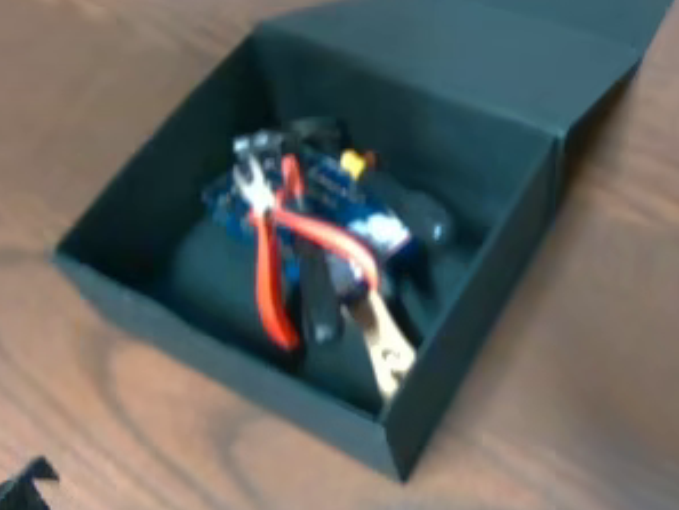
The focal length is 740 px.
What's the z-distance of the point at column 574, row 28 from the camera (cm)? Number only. 52.5
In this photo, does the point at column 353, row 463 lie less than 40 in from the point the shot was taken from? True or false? true
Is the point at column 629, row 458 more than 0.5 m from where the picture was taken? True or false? false
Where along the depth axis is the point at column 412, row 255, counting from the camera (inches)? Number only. 17.1
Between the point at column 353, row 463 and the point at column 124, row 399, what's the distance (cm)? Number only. 13.4
